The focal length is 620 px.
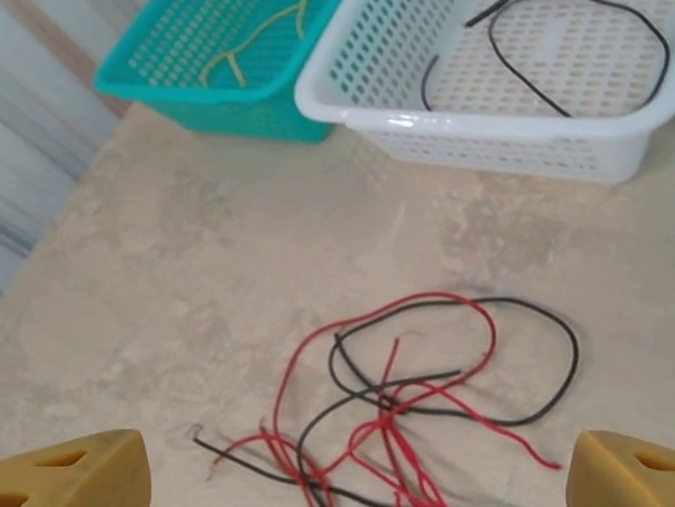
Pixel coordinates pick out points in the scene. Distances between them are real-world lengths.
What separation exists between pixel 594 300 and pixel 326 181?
0.254 m

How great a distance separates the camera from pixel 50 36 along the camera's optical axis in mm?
745

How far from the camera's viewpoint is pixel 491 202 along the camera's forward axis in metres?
0.454

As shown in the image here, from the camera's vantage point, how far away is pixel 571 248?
407 mm

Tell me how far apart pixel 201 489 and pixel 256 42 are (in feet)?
1.597

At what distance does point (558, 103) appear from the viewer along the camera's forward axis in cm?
46.2

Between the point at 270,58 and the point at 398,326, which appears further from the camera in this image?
the point at 270,58

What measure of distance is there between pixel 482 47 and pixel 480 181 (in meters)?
0.141

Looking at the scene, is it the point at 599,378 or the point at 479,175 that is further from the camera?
the point at 479,175

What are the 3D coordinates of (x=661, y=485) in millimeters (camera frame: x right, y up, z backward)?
(39, -28, -73)

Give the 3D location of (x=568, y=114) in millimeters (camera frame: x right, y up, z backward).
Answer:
(172, 103, -449)

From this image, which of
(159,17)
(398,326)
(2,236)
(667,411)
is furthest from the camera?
(2,236)

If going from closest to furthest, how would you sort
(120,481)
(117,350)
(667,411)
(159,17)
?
(120,481), (667,411), (117,350), (159,17)

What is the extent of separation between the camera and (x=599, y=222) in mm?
407

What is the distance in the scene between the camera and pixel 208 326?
52.1 cm

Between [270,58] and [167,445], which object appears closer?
[167,445]

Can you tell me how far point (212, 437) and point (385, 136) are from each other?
257 millimetres

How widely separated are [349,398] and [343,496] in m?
0.062

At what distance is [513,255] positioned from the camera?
1.392 ft

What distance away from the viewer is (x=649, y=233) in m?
0.387

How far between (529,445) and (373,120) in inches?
8.71

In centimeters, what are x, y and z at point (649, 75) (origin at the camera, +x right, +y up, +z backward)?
(22.9, 13.0, -43.9)

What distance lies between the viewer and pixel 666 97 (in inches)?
12.13
